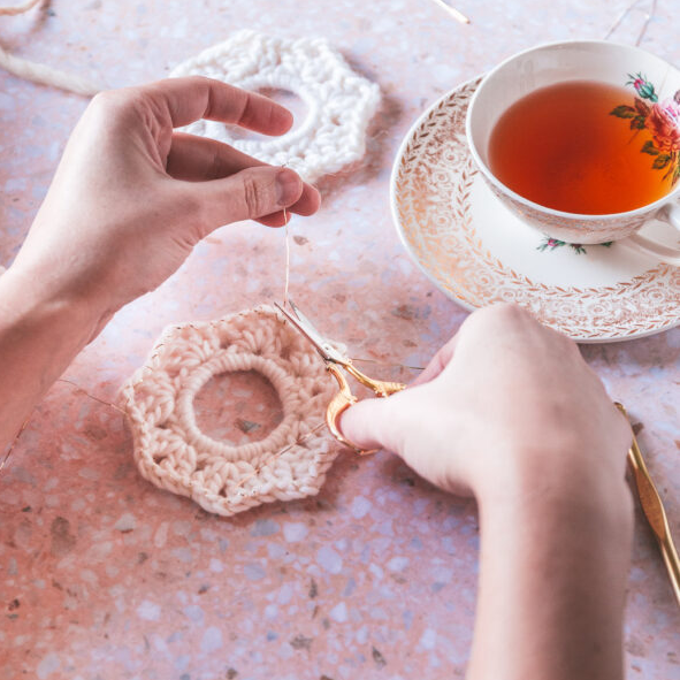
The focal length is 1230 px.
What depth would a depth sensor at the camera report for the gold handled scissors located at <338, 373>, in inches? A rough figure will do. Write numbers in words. eighteen inches
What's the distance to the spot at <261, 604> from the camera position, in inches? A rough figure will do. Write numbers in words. seventeen inches
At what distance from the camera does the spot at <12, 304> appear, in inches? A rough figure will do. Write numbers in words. seventeen inches
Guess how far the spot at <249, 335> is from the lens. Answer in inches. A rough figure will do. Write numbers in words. nineteen inches
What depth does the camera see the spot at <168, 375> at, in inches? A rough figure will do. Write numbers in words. eighteen inches
